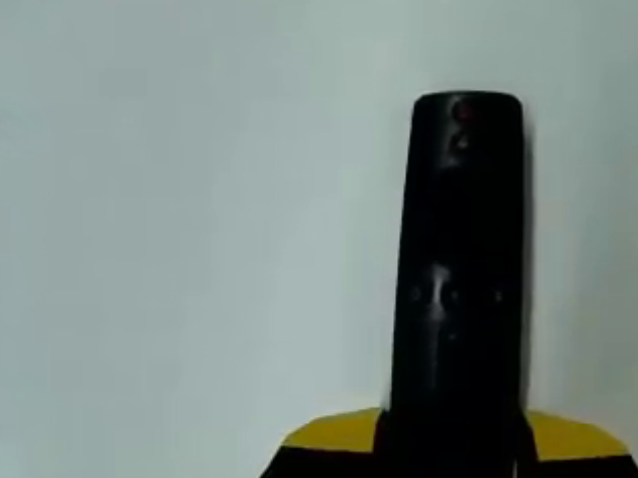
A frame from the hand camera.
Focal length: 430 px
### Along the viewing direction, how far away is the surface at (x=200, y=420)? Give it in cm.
Approximately 15.7 cm

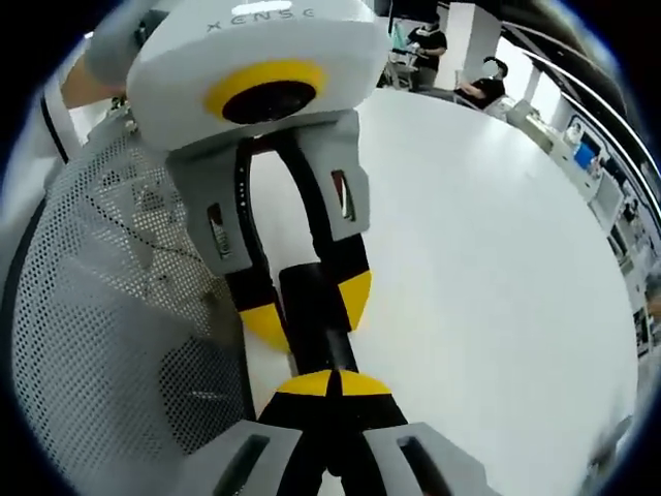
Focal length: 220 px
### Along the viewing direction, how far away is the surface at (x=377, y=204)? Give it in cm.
Approximately 22.0 cm

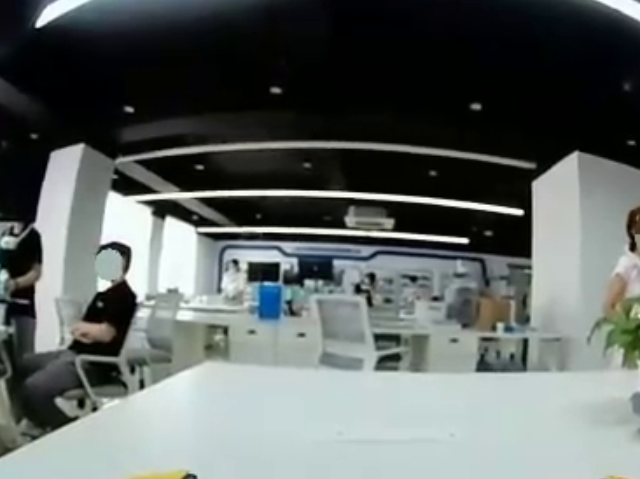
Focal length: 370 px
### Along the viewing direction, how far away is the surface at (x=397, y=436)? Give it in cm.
Approximately 56.7 cm

